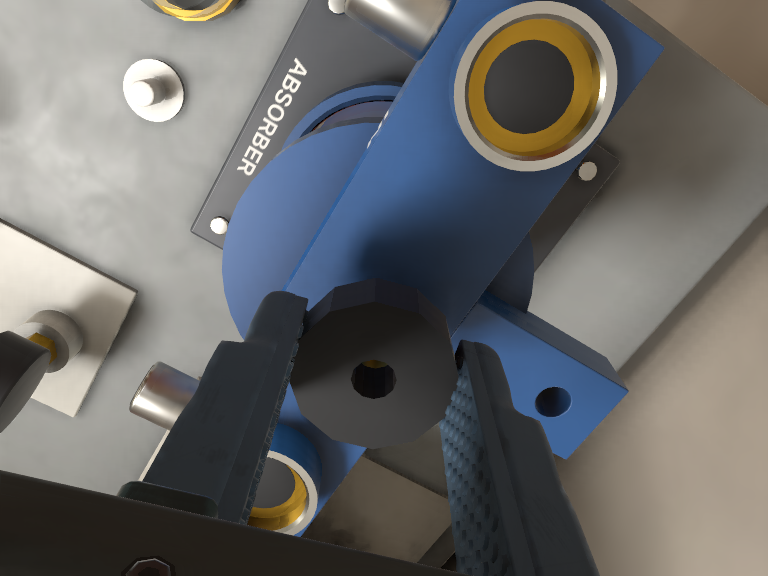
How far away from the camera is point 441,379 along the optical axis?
13.9 cm

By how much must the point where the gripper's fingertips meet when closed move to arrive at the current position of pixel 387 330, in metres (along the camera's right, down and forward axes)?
(0.003, -0.007, -0.018)

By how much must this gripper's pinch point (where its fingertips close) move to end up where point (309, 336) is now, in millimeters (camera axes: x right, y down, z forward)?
(-15, -5, -17)

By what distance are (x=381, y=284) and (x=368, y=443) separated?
1.56 inches

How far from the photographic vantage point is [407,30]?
5.90 inches

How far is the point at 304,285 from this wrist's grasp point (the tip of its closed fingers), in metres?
0.04

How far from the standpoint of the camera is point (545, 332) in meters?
0.19

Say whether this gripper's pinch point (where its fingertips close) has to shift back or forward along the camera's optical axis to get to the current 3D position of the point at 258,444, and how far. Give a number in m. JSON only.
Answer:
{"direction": "back", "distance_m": 0.059}

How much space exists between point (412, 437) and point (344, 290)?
4.0cm

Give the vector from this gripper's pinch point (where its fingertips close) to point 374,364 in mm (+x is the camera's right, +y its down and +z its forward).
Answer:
(0, 4, 4)

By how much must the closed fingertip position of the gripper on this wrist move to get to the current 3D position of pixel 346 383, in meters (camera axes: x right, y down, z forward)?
(-0.007, 0.006, -0.012)

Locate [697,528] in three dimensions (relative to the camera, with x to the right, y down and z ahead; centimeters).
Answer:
(13.9, 10.7, 26.5)

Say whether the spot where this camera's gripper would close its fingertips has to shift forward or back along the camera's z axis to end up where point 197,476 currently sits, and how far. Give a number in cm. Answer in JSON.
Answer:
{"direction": "back", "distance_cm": 6.9}

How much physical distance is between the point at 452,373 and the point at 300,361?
3.5 centimetres

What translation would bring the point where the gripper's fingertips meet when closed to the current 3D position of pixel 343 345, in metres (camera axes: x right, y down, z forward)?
(-0.007, -0.003, -0.016)

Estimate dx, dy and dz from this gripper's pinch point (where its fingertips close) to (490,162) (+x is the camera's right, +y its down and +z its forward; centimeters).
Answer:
(3.1, -5.0, 0.9)

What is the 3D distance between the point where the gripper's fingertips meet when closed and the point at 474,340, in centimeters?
4.2

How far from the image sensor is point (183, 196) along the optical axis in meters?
0.32

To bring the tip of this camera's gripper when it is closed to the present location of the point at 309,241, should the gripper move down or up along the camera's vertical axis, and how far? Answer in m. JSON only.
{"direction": "up", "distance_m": 0.031}

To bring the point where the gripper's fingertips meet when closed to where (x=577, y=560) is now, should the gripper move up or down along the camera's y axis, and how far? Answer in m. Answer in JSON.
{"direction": "down", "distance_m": 0.025}
